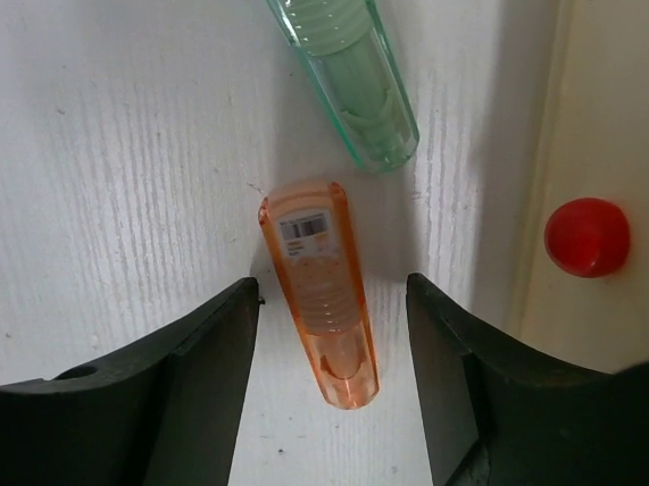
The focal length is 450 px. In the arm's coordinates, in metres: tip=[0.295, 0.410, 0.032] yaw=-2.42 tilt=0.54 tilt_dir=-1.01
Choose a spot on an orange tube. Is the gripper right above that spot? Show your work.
Orange tube: at (318, 292)
Spot straight below the gripper: (332, 284)
Offset right in the image: about -0.004 m
Offset up in the image: about 0.006 m
Image right, in the arm's axes = (cos(yaw), sin(yaw)) = (cos(-2.42), sin(-2.42)) = (-0.751, -0.661)
Image up, in the arm's axes = (-sin(yaw), cos(yaw)) = (0.661, -0.751)
Move = offset right * image right + offset up * image up = -0.004 * (-0.751, -0.661) + 0.006 * (0.661, -0.751) = (0.007, -0.002) m
New position = tip + move = (0.295, 0.410) + (0.007, -0.002) = (0.302, 0.408) m
Length of the move = sqrt(0.007^2 + (-0.002)^2) = 0.007 m
Lined up (within 0.02 m)? 0.007 < 0.02, so yes
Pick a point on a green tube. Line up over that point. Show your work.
Green tube: at (344, 64)
Spot straight below the gripper: (332, 284)
Offset right in the image: about 0.005 m
Offset up in the image: about 0.069 m
Image right, in the arm's axes = (cos(yaw), sin(yaw)) = (cos(-2.42), sin(-2.42)) = (-0.751, -0.661)
Image up, in the arm's axes = (-sin(yaw), cos(yaw)) = (0.661, -0.751)
Move = offset right * image right + offset up * image up = 0.005 * (-0.751, -0.661) + 0.069 * (0.661, -0.751) = (0.042, -0.055) m
New position = tip + move = (0.295, 0.410) + (0.042, -0.055) = (0.337, 0.355) m
Length of the move = sqrt(0.042^2 + (-0.055)^2) = 0.069 m
Already lined up (within 0.02 m)? 0.069 >= 0.02, so no
